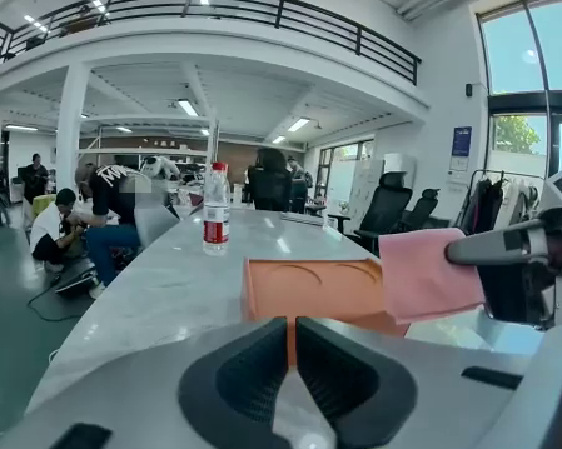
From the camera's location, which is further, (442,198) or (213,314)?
(442,198)

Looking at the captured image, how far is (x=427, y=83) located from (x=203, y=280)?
4.237 metres

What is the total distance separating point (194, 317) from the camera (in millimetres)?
251

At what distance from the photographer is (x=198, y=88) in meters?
2.913

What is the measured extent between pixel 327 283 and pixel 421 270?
0.429 feet

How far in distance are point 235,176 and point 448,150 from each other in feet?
16.671

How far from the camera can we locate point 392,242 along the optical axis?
0.199m

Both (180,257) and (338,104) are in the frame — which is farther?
(338,104)

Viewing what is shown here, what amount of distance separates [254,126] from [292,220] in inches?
202.53

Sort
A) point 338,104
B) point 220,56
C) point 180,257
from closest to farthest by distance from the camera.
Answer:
point 180,257 < point 220,56 < point 338,104

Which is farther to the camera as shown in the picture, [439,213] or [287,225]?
[439,213]

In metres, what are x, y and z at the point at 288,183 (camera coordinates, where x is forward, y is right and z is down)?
(1.363, 0.054, -0.304)

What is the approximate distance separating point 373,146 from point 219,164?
443.0cm

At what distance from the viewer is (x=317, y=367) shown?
83mm

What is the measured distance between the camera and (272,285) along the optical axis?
0.245 meters

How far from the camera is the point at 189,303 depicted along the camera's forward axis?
0.279 metres

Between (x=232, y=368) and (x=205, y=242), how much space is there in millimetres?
419

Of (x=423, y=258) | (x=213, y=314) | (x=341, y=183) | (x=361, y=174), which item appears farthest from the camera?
(x=341, y=183)

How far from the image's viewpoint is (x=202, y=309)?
0.885 ft

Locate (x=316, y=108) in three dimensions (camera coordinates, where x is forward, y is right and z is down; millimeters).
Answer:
(3690, 743, -2538)

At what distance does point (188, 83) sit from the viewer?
2.845 m

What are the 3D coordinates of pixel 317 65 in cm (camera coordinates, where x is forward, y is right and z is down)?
(204.3, 46.1, -211.0)

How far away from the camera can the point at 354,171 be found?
4087 millimetres
